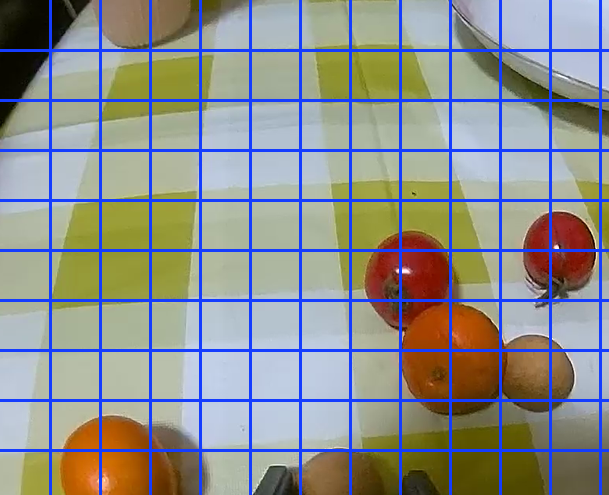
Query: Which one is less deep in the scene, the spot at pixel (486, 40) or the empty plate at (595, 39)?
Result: spot at pixel (486, 40)
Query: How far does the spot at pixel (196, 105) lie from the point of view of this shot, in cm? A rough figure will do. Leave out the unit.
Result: 29
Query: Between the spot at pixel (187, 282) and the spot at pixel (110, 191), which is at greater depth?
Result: spot at pixel (110, 191)
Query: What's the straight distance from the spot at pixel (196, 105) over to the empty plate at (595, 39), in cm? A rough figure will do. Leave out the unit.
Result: 24
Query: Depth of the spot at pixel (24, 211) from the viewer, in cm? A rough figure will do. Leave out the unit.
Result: 25
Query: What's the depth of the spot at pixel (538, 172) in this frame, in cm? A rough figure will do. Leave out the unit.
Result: 25
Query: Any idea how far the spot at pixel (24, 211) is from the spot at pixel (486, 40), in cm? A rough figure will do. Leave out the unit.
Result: 23
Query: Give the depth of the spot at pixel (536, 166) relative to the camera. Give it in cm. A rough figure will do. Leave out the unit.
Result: 26
